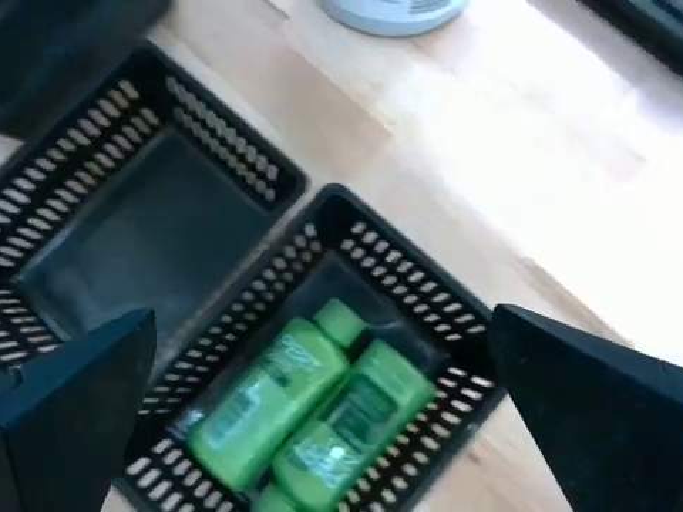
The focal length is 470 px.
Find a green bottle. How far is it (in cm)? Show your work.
Location: (298, 370)
Edge pixels: (209, 469), (354, 312)
Size in the image = √((354 − 209)² + (469 − 312)²) = 214 px
Real size ≈ 9.6 cm
Distance = focal length × real size ÷ size in the image = 470 × 9.6 ÷ 214 = 21.1 cm
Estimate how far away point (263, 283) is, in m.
0.21
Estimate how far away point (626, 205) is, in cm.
25.3
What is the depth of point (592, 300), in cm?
24.5
